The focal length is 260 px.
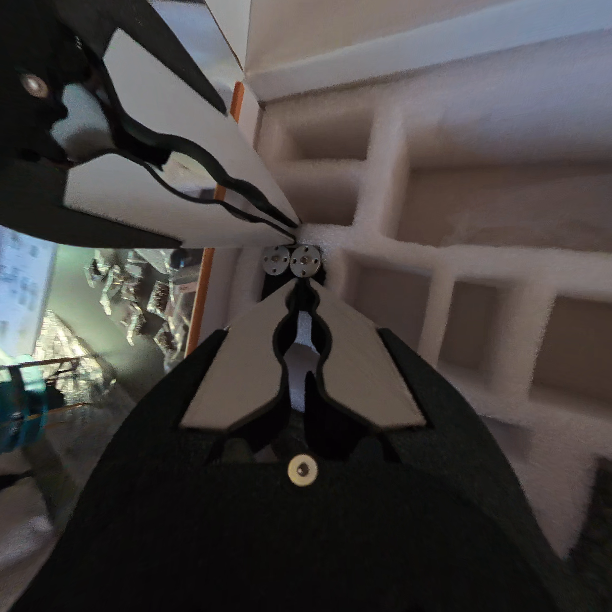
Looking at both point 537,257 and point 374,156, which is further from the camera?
point 374,156

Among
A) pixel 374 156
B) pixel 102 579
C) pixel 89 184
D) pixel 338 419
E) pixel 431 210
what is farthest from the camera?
pixel 431 210

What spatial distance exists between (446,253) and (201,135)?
120 millimetres

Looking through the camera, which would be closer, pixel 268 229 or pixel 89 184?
pixel 89 184

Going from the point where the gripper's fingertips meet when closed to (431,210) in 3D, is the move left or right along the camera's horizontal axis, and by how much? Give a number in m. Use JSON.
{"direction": "right", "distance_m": 0.082}

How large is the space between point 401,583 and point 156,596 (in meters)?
0.036

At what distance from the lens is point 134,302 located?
1.067 feet

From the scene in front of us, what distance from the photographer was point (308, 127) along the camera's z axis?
15.4cm

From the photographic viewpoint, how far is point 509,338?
4.19 inches

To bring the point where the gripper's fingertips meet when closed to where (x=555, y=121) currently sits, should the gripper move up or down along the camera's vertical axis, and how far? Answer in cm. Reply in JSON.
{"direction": "up", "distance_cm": 6.7}

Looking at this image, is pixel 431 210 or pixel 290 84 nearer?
pixel 290 84

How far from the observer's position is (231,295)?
0.568 ft

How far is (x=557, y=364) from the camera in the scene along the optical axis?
0.465ft

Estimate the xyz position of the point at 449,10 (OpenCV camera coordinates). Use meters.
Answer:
(0.057, -0.117, 0.101)

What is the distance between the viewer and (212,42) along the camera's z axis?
277 mm

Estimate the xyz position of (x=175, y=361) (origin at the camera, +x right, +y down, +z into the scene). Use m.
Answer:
(-0.146, 0.062, 0.286)

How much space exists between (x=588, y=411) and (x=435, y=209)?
0.408 ft

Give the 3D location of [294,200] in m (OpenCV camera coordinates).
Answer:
(-0.008, -0.069, 0.167)

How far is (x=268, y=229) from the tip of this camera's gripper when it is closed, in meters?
0.036

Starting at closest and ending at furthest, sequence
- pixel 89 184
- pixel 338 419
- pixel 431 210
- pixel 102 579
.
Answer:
pixel 102 579, pixel 338 419, pixel 89 184, pixel 431 210

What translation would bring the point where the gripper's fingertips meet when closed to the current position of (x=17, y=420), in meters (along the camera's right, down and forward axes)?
(-0.341, 0.150, 0.152)

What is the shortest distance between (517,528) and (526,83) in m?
0.152

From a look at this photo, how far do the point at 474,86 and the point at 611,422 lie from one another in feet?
0.472

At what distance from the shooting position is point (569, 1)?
0.086m

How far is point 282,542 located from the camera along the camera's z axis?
0.042 meters

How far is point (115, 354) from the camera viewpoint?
13.30 inches

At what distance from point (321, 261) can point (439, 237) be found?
0.081m
